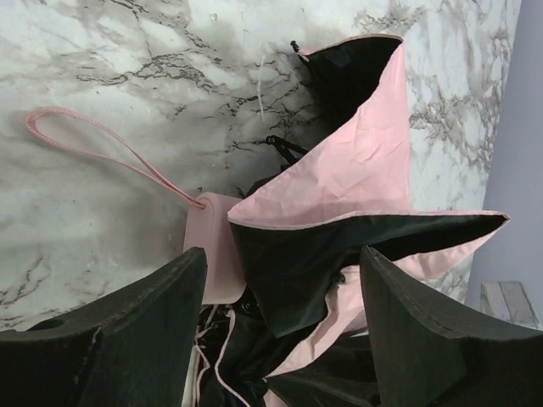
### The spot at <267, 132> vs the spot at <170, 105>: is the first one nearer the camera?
Nope

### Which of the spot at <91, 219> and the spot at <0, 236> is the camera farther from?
The spot at <91, 219>, it's more distant.

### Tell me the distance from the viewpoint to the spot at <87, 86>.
I'd say 16.2cm.

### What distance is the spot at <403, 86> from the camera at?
Looks like 20.9cm.

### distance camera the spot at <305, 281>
The depth is 15.5cm.

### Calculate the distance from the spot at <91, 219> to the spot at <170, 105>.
The distance is about 6.7cm.

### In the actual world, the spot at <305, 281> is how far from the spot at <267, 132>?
Best guess: 11.6cm.

